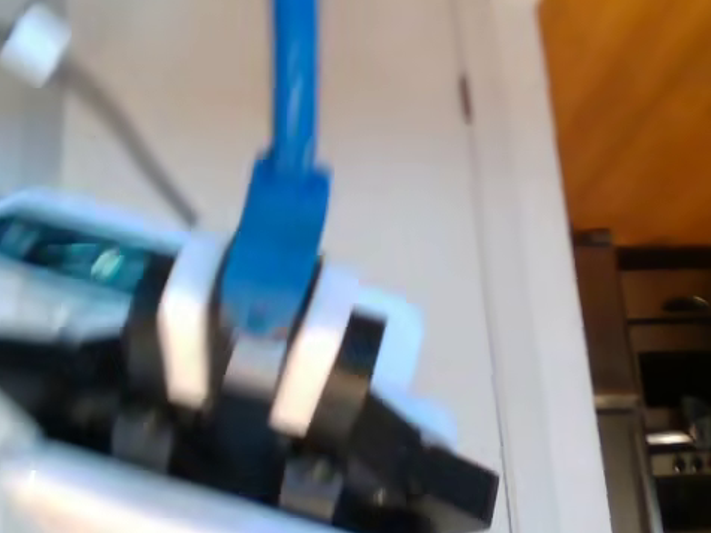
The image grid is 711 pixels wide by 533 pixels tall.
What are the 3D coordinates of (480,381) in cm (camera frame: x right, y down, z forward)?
(24.5, 22.6, 178.2)

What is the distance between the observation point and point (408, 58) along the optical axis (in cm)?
194.9

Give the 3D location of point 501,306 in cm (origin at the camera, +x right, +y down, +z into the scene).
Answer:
(29.5, 8.2, 183.2)

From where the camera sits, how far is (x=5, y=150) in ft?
5.456

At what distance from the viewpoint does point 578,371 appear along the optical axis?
6.015 ft

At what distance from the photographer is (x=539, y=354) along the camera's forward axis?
71.72 inches

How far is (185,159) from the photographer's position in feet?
5.572

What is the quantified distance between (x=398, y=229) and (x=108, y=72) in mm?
626

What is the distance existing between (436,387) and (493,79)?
27.43 inches

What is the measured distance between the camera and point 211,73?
1766 millimetres

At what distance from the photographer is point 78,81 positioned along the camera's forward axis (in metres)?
1.681

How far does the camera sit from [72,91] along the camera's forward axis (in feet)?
5.497

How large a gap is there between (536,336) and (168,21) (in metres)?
0.956

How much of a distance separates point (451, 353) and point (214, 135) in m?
0.621

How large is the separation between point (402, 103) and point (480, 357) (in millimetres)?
559

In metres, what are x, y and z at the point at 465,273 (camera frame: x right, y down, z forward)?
(0.223, 0.015, 1.838)

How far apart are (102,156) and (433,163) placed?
2.171 feet

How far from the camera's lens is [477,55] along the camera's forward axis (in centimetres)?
199.0
